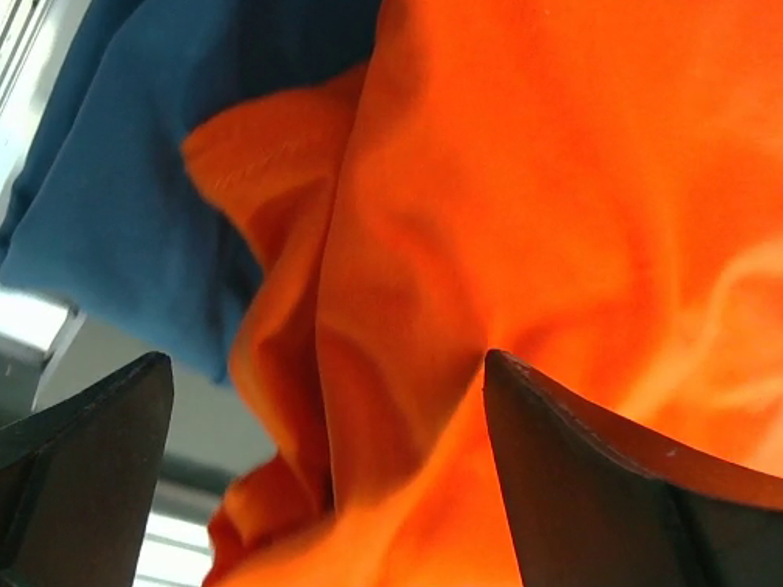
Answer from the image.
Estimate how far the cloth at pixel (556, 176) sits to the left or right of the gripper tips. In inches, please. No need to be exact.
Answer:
2 in right
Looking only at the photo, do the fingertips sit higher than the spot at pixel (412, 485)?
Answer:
yes
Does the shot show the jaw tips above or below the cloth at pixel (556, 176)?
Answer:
below
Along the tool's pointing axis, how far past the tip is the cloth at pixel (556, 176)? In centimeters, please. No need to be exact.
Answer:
2 cm
